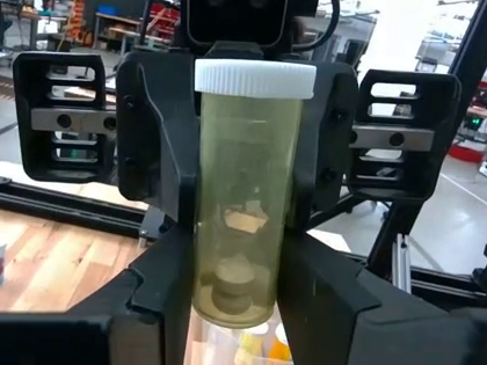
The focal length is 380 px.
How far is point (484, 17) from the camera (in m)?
0.51
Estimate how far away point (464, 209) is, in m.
3.93
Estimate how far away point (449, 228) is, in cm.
330.7
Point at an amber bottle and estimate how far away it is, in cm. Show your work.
Pixel: (247, 196)
Endpoints: (252, 327), (255, 61)
Span in the image = √((255 - 252)² + (327 - 61)²) = 266 px
Real span ≈ 6.3 cm
Depth = focal length × real span / span in the image = 380 × 6.3 / 266 = 9.0 cm
